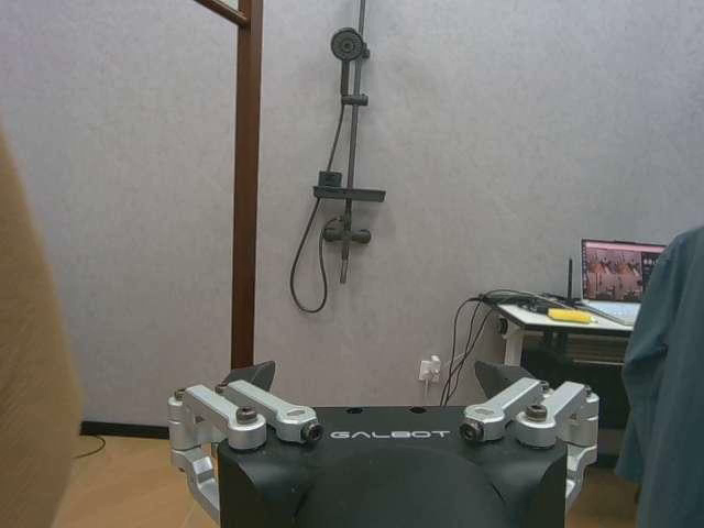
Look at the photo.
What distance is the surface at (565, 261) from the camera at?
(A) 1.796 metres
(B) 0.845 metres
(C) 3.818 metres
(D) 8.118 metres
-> (A) 1.796 metres
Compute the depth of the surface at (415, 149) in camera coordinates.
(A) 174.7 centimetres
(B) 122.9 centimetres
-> (A) 174.7 centimetres
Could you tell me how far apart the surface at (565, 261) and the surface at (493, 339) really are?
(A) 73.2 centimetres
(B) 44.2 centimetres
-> (B) 44.2 centimetres
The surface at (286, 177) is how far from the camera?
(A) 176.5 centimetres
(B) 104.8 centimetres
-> (A) 176.5 centimetres
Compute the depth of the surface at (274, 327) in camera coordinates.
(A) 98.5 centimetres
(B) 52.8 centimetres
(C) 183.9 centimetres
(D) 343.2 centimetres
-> (C) 183.9 centimetres
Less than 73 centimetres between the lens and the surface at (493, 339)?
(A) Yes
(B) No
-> (B) No
